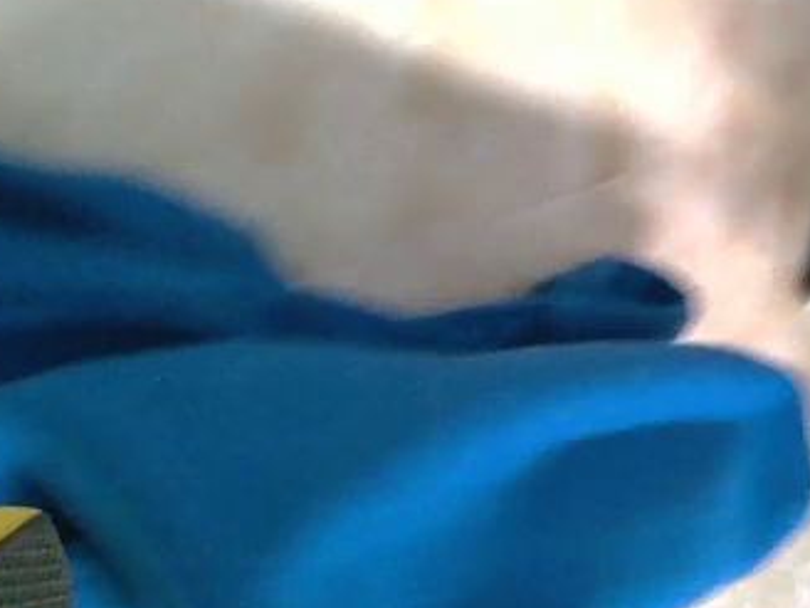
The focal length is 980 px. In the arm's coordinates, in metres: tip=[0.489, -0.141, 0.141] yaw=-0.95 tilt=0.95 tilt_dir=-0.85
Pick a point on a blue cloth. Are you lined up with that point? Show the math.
Blue cloth: at (334, 525)
Spot straight below the gripper: (2, 282)
Gap right in the image ≈ 0.010 m
Gap up in the image ≈ -0.023 m
Image right, in the arm's axes = (cos(yaw), sin(yaw)) = (cos(-0.95), sin(-0.95)) = (0.582, -0.813)
Image up, in the arm's axes = (-sin(yaw), cos(yaw)) = (0.813, 0.582)
Move = gap right × image right + gap up × image up = 0.010 × (0.582, -0.813) + (-0.023) × (0.813, 0.582) = (-0.013, -0.022) m
Target = tip + move = (0.489, -0.141) + (-0.013, -0.022) = (0.476, -0.163) m
Length of the move = √((-0.013)² + (-0.022)²) = 0.026 m
Lined up (within 0.02 m)? 0.026 ≥ 0.02, so no
